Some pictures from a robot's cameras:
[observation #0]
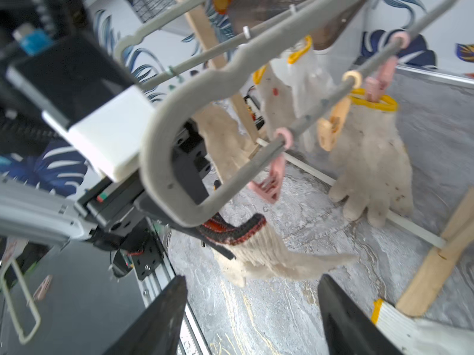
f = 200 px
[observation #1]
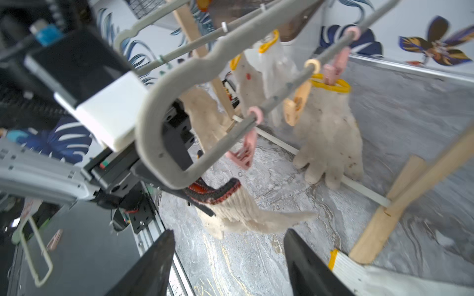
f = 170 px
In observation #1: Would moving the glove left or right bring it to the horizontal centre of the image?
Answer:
left
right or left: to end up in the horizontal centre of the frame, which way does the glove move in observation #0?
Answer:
left
